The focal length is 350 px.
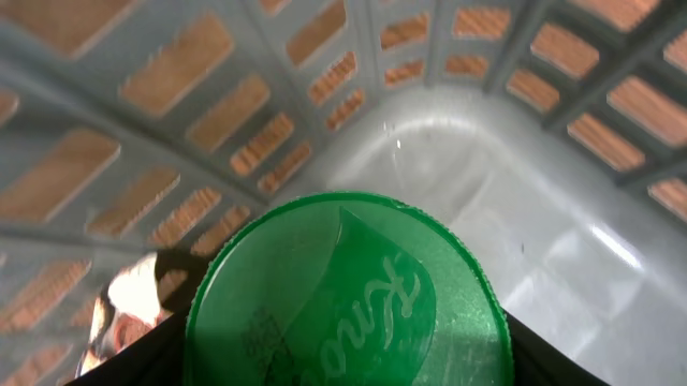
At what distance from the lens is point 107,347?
107 millimetres

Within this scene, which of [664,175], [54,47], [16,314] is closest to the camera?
[54,47]

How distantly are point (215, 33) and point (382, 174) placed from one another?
101 mm

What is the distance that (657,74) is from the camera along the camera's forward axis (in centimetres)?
9.6

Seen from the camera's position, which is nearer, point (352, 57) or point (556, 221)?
point (352, 57)

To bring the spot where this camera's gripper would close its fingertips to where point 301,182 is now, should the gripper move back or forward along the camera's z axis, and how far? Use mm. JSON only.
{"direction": "forward", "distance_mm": 63}

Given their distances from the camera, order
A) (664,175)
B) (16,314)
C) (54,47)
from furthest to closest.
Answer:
(664,175) > (16,314) > (54,47)

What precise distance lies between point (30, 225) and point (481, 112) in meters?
0.161

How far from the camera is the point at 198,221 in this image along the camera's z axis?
0.409ft

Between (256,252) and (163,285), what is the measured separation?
5.9 cm

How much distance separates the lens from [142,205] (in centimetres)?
10.0

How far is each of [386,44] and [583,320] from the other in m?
0.135

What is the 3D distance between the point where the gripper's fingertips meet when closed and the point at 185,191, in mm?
62

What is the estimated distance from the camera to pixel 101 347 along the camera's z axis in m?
0.107

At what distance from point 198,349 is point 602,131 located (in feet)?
0.473

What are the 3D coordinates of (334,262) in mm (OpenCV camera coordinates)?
(-2, 14, 72)

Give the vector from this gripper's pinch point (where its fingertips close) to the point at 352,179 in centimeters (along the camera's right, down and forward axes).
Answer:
(0.4, -4.1, 6.9)

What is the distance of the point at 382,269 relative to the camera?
0.071 metres

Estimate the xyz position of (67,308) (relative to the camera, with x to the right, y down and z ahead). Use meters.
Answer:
(-0.085, 0.035, 0.106)

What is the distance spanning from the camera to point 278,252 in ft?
0.242

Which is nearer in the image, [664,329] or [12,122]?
[12,122]

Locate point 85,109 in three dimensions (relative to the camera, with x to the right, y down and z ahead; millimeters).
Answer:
(-53, -17, 70)

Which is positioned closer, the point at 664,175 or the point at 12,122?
the point at 12,122

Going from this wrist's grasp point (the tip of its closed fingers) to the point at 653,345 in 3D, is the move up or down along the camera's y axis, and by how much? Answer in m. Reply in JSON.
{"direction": "down", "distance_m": 0.026}

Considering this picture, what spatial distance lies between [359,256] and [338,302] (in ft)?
0.033

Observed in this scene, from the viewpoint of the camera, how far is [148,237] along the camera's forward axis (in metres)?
0.111

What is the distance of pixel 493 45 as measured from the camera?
4.98 inches
